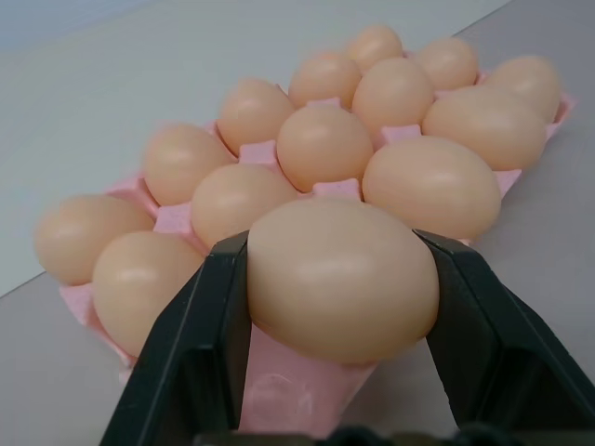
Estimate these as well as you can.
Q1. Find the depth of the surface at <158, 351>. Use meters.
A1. About 0.062 meters

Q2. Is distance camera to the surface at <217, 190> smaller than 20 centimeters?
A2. Yes

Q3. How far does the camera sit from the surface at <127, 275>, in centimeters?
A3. About 11.2 centimeters

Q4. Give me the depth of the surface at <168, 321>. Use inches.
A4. About 2.6 inches

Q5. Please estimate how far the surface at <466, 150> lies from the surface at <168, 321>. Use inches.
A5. About 4.4 inches

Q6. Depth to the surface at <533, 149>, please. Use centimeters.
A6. About 14.8 centimeters

